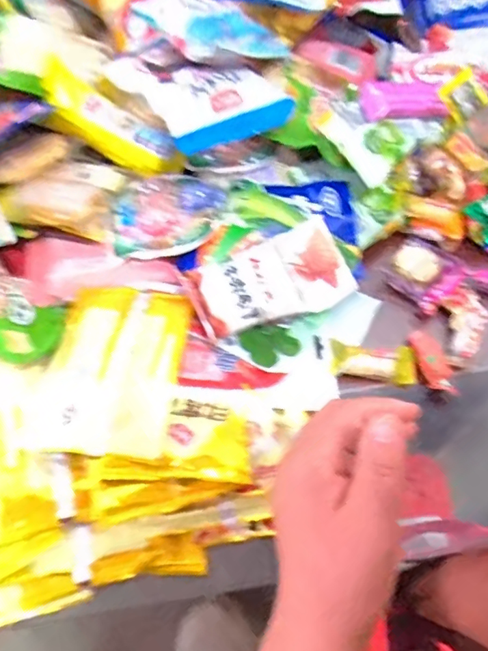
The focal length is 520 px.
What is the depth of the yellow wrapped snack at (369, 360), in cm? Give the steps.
Opposite edges: (333, 360), (416, 365)
True span ≈ 7.0 cm
Apparent span = √((416 - 333)² + (365 - 360)²) = 83 px
Depth = focal length · true span / apparent span = 520 · 7.0 / 83 = 43.9 cm
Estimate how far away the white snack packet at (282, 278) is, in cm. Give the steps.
Opposite edges: (198, 317), (341, 254)
True span ≈ 13.1 cm
Apparent span = √((341 - 198)² + (317 - 254)²) = 156 px
Depth = focal length · true span / apparent span = 520 · 13.1 / 156 = 43.7 cm
